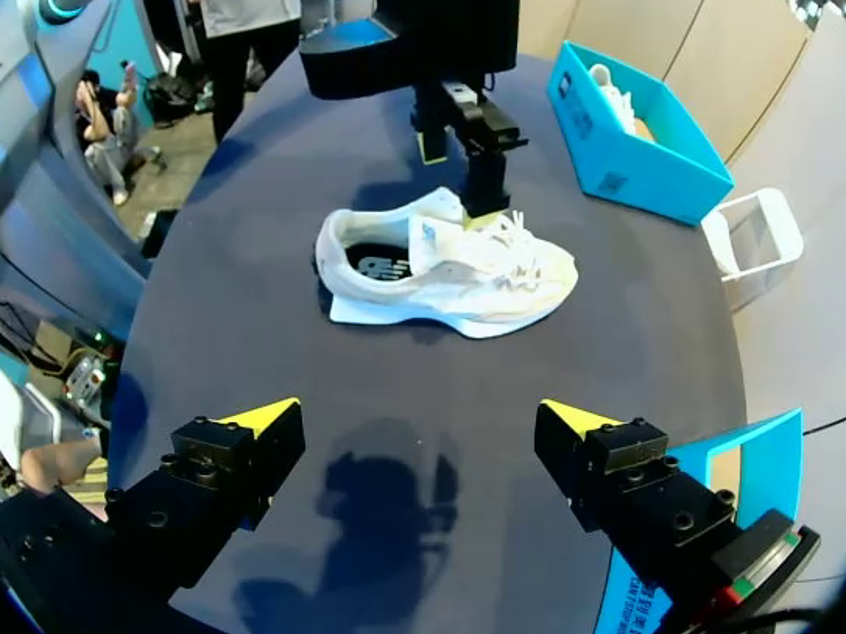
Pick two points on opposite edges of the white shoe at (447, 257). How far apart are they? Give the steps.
Actual span ≈ 12.4 cm
Edge pixels: (440, 321), (454, 195)
Span in pixels = sqrt((454 - 440)^2 + (321 - 195)^2) = 127 px
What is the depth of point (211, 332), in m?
0.33
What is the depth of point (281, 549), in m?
0.23
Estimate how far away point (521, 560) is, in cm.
24.7
